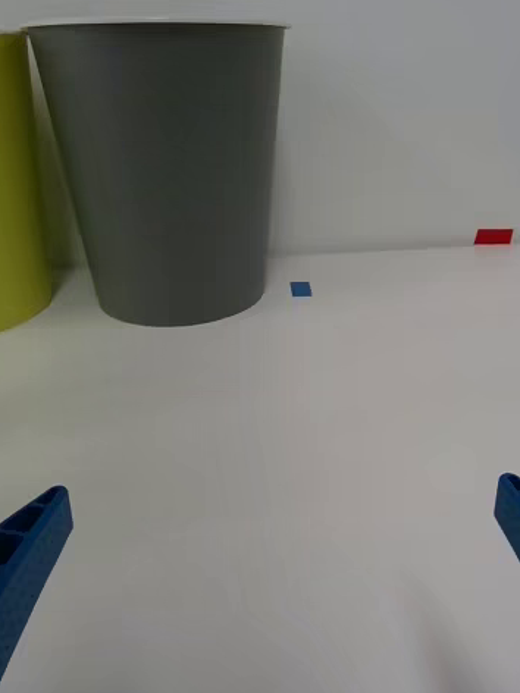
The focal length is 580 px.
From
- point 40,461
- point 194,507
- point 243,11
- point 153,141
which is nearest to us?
point 194,507

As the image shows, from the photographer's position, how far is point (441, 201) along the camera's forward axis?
0.641 m

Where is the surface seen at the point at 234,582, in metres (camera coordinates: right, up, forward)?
(-0.011, -0.104, 0.256)

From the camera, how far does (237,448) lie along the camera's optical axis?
34.1 centimetres

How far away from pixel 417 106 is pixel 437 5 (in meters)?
0.094

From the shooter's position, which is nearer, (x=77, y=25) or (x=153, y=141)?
(x=77, y=25)

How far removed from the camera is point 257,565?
10.35 inches

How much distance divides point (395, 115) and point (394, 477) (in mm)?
424

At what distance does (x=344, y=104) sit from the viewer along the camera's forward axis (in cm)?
57.9

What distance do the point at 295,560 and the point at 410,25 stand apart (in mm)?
515

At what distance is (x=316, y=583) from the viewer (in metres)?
0.253

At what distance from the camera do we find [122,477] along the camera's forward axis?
32.1 centimetres

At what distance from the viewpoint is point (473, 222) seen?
0.656m

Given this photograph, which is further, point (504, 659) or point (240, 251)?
point (240, 251)

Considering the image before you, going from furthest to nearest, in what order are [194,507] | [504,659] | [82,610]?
1. [194,507]
2. [82,610]
3. [504,659]

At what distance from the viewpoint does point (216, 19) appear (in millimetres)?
529

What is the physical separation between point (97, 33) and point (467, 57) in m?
0.382

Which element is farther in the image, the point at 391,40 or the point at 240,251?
the point at 391,40

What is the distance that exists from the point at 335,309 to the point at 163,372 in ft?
0.569

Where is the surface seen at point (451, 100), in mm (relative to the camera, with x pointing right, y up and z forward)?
(201, 258, 585)

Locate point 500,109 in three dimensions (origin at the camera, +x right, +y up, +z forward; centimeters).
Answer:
(25.6, 25.3, 59.3)

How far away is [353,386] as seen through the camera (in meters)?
0.396

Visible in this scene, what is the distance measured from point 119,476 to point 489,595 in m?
0.195
